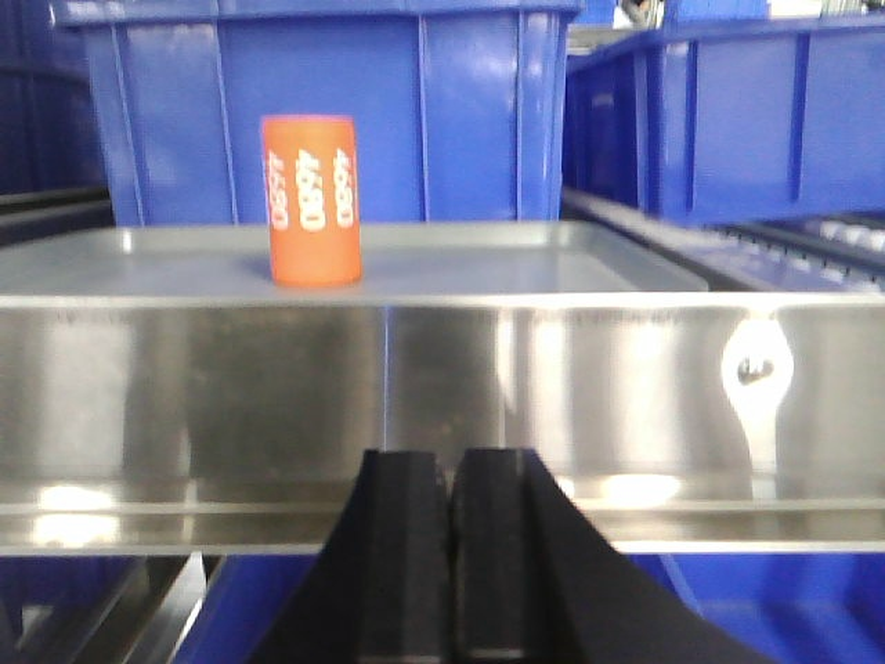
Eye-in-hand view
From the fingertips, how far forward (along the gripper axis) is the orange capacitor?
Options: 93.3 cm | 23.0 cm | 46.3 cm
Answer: 23.0 cm
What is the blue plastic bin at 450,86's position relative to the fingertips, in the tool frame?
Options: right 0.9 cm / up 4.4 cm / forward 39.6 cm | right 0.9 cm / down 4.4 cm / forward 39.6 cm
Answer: right 0.9 cm / up 4.4 cm / forward 39.6 cm
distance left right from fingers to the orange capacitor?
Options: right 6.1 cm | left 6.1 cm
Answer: left 6.1 cm
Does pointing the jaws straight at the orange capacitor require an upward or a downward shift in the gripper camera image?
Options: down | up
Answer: up
